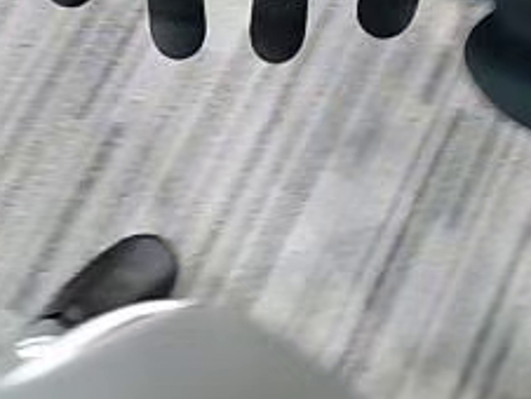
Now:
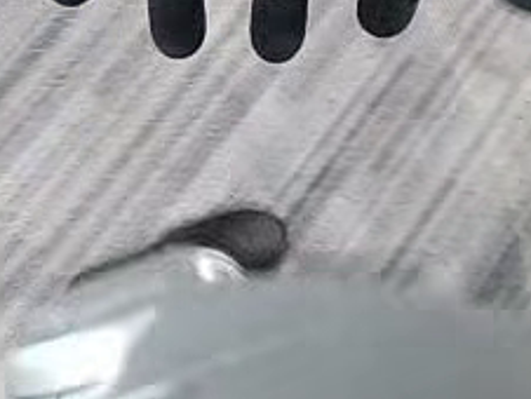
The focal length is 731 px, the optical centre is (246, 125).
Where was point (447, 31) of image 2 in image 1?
hidden
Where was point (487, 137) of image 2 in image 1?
out of view
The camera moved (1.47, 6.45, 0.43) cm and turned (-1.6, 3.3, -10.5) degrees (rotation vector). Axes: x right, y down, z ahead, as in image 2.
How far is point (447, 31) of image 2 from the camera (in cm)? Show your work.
Same point in image 1: hidden, so can't triangulate
Depth by eye: about 62.9 cm
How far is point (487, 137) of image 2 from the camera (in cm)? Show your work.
Same point in image 1: out of view, so can't triangulate
Depth by eye: about 63.2 cm
